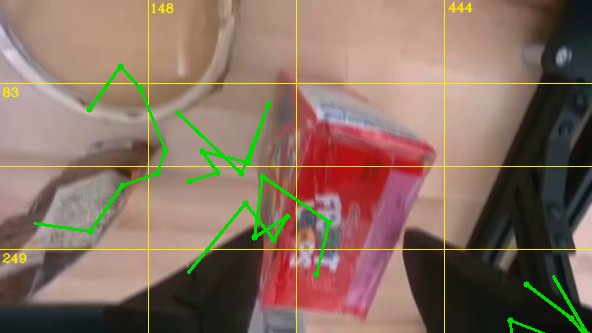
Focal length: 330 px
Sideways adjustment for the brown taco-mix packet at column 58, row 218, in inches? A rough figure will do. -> 5 in to the left.
